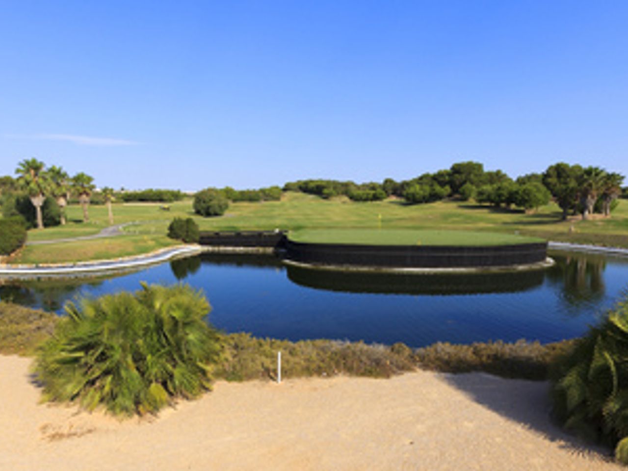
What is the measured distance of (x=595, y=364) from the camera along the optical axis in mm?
6915

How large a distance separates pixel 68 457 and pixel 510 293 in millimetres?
25505

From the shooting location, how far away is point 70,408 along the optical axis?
9.90 m

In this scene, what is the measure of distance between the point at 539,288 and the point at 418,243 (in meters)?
12.0

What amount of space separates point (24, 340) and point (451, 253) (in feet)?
94.4

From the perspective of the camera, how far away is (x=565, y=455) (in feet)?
23.5

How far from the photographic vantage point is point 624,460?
660 centimetres

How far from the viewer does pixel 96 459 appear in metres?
7.90

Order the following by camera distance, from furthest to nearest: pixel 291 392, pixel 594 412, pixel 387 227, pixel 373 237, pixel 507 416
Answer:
pixel 387 227 → pixel 373 237 → pixel 291 392 → pixel 507 416 → pixel 594 412

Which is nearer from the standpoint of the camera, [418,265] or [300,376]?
[300,376]

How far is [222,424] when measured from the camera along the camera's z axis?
29.8 ft

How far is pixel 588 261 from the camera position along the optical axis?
36267 millimetres

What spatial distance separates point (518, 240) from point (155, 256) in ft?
121

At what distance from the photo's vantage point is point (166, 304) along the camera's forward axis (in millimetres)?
10038

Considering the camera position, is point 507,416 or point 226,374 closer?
point 507,416

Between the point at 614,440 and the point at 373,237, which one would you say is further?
the point at 373,237

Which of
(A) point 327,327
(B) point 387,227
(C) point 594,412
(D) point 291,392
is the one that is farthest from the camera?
(B) point 387,227

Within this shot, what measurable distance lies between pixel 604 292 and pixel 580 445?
23.1 m

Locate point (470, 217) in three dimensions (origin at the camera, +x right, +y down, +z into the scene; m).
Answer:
(31.18, -3.58, 73.27)

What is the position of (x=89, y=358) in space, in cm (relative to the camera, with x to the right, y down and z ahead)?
(-500, 278, 922)

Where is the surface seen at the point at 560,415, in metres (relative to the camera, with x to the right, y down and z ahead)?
(5.58, 4.08, 8.20)

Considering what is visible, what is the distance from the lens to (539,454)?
286 inches

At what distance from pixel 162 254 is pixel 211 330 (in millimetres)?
34234
